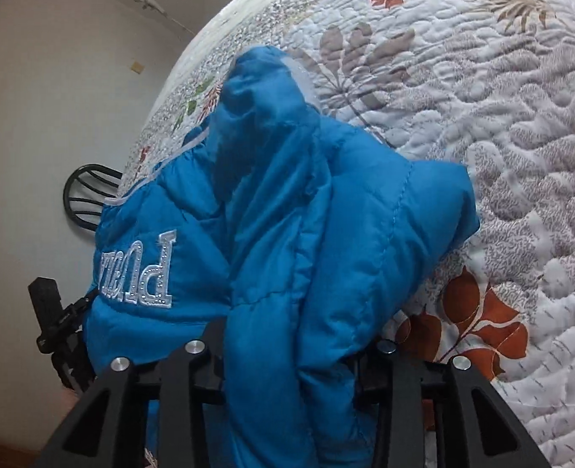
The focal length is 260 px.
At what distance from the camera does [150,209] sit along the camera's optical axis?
7.61 inches

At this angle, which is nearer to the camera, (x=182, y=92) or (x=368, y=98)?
(x=368, y=98)

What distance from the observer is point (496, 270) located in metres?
0.076

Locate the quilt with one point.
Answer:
[521, 154]

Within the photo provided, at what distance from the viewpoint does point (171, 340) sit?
131 millimetres

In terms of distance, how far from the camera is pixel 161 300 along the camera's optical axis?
14.4 cm

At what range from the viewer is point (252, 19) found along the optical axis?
368mm

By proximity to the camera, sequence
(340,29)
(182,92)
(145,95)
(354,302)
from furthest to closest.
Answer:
(145,95)
(182,92)
(340,29)
(354,302)

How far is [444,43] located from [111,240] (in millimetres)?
375

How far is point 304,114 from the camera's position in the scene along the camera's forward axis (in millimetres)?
97

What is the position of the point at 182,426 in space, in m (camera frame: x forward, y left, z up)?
(0.045, 0.025, -0.045)

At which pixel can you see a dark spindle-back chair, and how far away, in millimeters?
(88, 193), 1033 millimeters

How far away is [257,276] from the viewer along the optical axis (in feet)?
0.296

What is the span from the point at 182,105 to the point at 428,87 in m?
0.486

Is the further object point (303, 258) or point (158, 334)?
point (158, 334)

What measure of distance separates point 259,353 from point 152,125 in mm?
760

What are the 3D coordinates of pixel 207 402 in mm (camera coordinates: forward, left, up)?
(67, 25, -53)

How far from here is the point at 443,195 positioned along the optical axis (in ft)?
0.224
